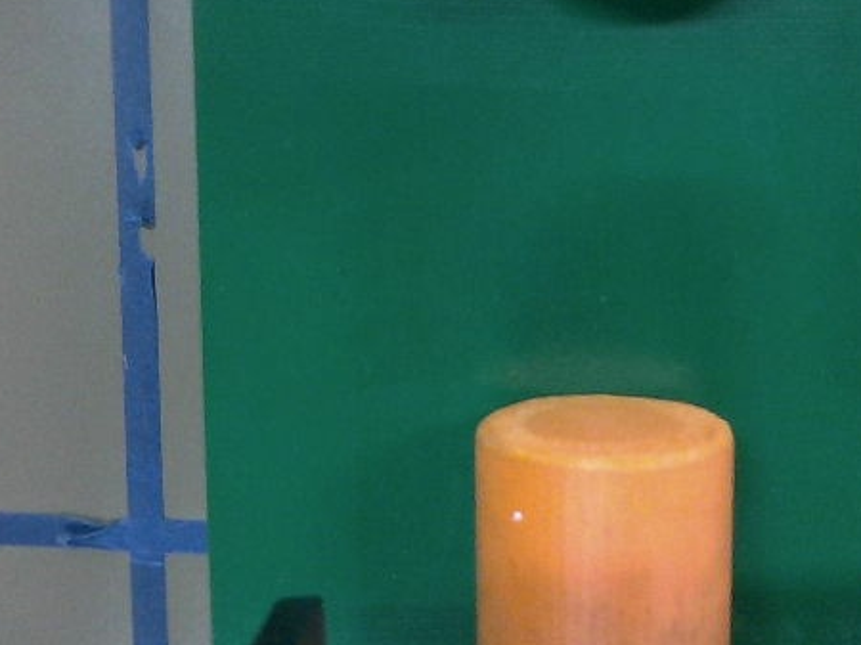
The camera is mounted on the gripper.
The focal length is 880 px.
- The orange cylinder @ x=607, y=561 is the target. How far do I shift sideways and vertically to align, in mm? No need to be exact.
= 1 to the right, 18 up
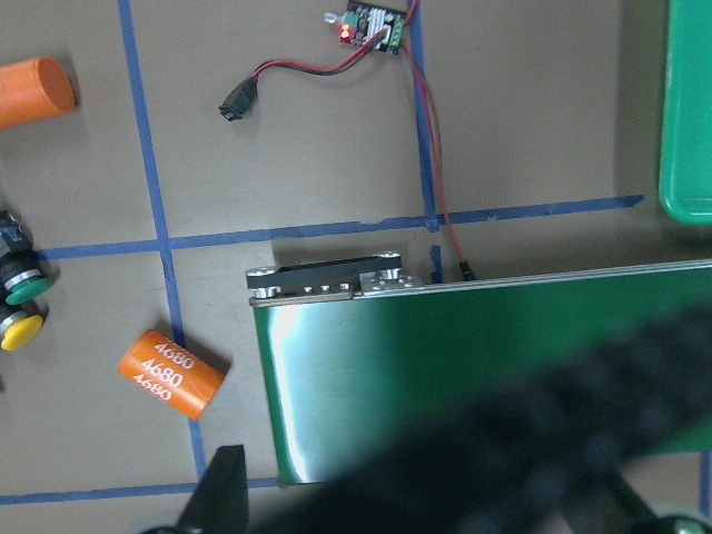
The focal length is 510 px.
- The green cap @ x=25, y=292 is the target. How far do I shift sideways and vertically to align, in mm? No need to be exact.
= 302 to the left, 7 up
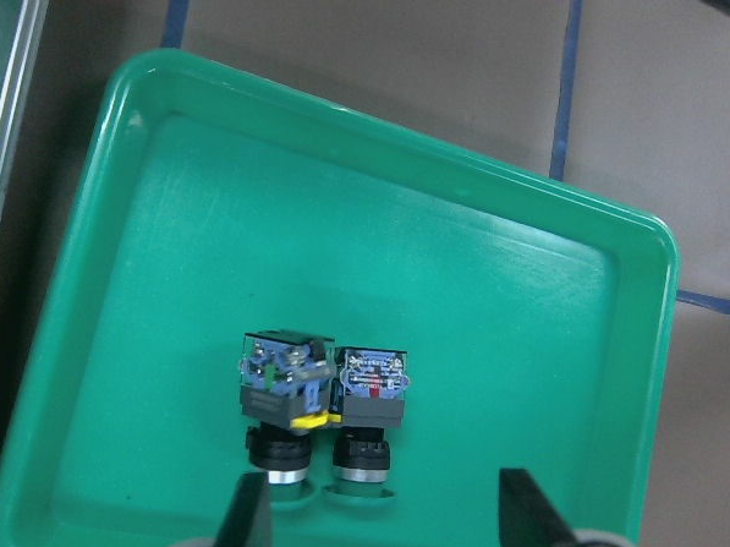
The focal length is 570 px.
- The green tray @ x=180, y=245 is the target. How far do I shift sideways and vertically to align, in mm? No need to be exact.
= 95 to the left, 71 up
